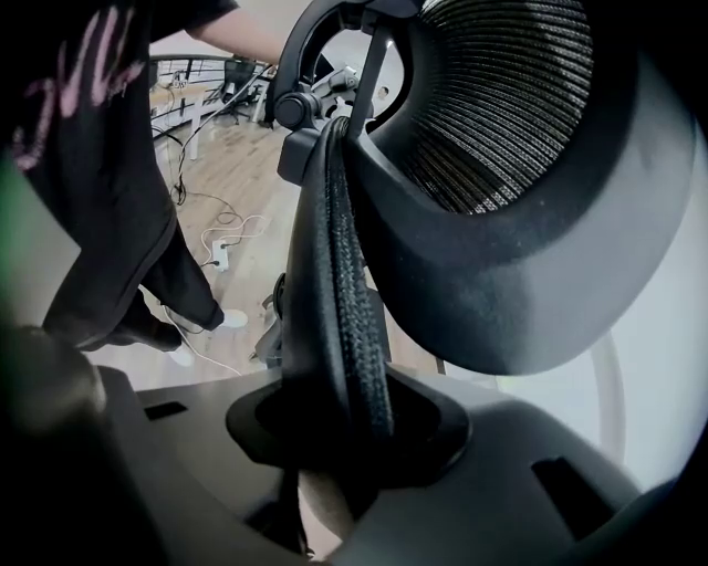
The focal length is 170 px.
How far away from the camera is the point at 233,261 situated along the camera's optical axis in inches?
39.43

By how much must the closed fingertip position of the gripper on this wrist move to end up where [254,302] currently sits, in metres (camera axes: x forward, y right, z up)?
(0.864, -0.633, -0.086)

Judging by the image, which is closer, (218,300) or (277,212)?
(218,300)

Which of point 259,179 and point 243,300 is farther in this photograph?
point 259,179

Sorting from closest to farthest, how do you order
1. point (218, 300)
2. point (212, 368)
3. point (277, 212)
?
1. point (212, 368)
2. point (218, 300)
3. point (277, 212)

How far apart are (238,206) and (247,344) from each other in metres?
1.150

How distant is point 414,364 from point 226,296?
1602 millimetres

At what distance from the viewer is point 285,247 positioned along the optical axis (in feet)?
4.223

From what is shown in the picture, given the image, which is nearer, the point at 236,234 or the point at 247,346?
the point at 247,346

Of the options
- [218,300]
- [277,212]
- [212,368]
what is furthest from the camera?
[277,212]

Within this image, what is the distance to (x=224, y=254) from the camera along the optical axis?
0.965 meters

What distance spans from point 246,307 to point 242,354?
282mm

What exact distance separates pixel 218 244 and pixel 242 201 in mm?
543

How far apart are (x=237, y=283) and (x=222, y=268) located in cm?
14.8

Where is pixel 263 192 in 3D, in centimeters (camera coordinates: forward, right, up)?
(143.0, -90.8, 87.4)

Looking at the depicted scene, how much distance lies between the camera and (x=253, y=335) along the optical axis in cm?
87.8

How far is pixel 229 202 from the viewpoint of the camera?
1171mm

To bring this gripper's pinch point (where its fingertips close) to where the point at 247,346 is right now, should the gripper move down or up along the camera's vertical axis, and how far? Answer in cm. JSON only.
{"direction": "down", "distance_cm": 32.7}

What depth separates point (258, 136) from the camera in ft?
6.255

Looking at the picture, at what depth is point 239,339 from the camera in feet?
2.696

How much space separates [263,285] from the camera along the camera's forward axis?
1049 mm

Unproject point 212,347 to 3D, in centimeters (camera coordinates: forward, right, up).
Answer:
(72.0, -78.3, -37.0)

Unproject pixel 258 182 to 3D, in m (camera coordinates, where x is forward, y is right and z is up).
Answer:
(1.452, -1.008, 1.019)

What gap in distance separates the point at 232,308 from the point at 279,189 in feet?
4.410

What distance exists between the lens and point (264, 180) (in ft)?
4.995

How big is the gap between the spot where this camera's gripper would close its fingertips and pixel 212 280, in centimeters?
117.7
